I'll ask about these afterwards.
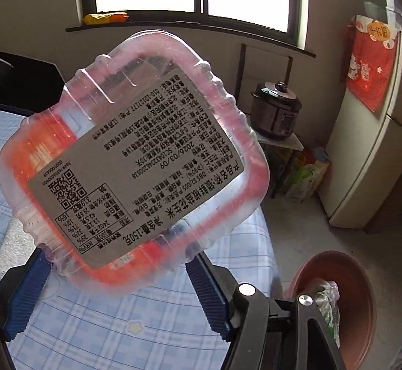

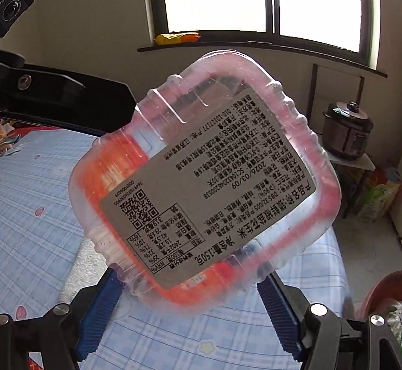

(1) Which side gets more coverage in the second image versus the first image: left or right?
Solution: left
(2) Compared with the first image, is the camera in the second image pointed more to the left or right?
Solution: left
